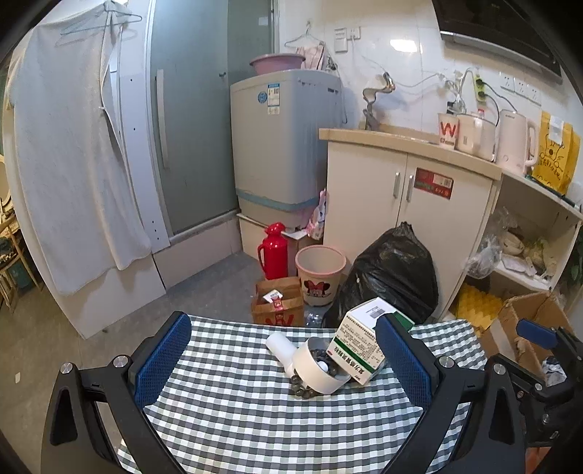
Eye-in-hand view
viewer distance to the point at (346, 91) (inches) = 40.7
depth of the point at (277, 99) (inches) = 31.1
the point at (307, 364) depth (inches) = 9.6
the point at (122, 338) z distance from camera (inches) = 34.4
the point at (348, 259) range from camera (inches) = 41.4
depth to the point at (245, 162) (inches) = 43.9
the point at (212, 67) range from camera (inches) = 34.5
